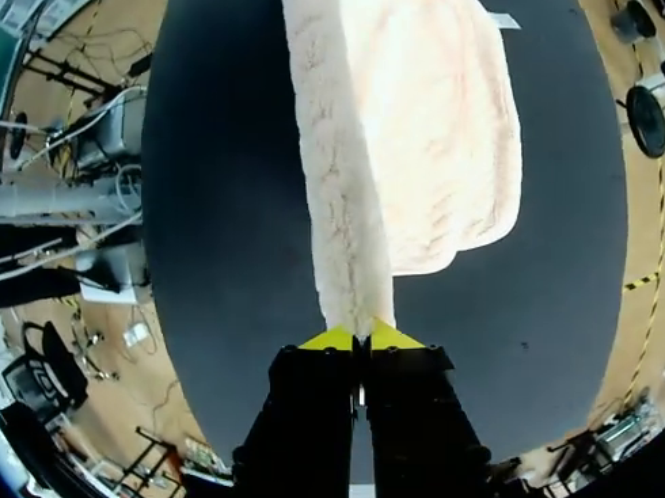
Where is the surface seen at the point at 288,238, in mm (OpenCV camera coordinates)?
(-48, -11, 307)

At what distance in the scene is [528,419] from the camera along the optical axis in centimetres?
30.2

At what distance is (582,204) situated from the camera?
0.830 feet

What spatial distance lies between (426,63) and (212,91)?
10.15 inches

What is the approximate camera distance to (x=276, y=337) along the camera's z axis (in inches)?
12.83

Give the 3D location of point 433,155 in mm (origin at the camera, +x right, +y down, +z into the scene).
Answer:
(102, -95, 267)

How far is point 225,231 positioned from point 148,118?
0.208 meters

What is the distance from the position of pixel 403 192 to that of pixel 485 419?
0.336m

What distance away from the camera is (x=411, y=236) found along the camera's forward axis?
28.2 cm

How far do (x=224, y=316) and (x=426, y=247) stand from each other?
25.2 centimetres

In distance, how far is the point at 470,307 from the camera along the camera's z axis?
29.1 centimetres

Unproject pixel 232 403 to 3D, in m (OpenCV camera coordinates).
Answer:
(-0.149, 0.226, 0.355)

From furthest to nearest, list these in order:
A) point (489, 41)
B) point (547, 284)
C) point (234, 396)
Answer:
point (234, 396)
point (547, 284)
point (489, 41)

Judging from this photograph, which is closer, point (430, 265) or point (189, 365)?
point (430, 265)

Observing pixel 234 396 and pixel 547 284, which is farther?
pixel 234 396

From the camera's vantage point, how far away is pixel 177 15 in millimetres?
282

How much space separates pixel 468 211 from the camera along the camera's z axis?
0.885ft

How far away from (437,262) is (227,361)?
291 mm

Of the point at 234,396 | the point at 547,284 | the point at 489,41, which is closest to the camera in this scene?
the point at 489,41

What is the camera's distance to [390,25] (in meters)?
0.240

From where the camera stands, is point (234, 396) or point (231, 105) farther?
point (234, 396)

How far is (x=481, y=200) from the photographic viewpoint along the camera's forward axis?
26.7cm

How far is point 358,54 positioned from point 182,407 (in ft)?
5.653
